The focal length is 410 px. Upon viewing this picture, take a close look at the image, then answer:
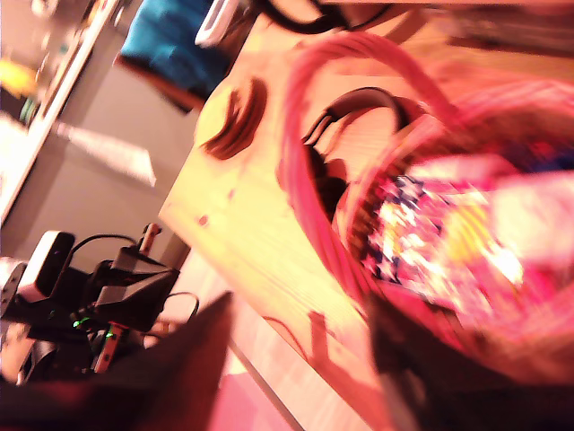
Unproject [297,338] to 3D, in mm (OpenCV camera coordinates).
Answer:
(6, 148, 493)

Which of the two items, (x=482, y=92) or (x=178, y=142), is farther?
(x=178, y=142)

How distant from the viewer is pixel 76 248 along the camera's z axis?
1.496ft

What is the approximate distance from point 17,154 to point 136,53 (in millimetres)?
1189

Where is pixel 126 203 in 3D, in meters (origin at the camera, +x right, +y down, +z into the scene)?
(-0.846, -0.062, 2.094)

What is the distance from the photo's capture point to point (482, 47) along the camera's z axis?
0.47 meters

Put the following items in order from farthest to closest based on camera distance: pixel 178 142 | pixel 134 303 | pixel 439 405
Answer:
pixel 178 142, pixel 134 303, pixel 439 405

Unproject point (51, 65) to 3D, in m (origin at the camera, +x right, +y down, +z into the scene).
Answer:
(-1.171, -0.728, 1.993)

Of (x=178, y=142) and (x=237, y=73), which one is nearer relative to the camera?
(x=237, y=73)

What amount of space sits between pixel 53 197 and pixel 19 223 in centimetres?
18.3

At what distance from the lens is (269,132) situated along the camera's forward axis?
731 mm

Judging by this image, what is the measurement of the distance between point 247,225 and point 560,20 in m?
0.47

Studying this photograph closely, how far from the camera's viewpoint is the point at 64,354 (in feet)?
1.52

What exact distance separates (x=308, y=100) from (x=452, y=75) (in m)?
0.26

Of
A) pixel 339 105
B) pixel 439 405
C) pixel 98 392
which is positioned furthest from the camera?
pixel 339 105

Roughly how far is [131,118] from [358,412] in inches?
72.66

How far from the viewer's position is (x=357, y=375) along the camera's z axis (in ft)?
1.37

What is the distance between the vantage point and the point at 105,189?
2.02 metres

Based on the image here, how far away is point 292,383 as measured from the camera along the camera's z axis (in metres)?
0.47

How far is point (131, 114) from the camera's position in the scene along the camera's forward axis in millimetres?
1917

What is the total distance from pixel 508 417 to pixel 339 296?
41.9 cm

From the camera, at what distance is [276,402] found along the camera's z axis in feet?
1.57

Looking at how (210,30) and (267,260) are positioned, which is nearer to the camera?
(267,260)
